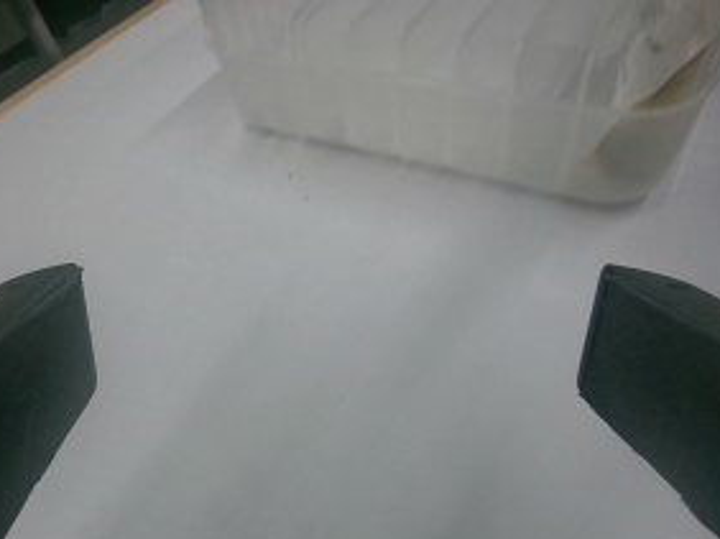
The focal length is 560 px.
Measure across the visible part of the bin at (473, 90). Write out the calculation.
Real size ≈ 20.9 cm
Edge pixels: (238, 103), (703, 103)
Size in the image = 703 − 238 = 465 px
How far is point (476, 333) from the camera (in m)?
0.200
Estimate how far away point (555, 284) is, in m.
0.208
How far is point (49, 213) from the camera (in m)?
0.302
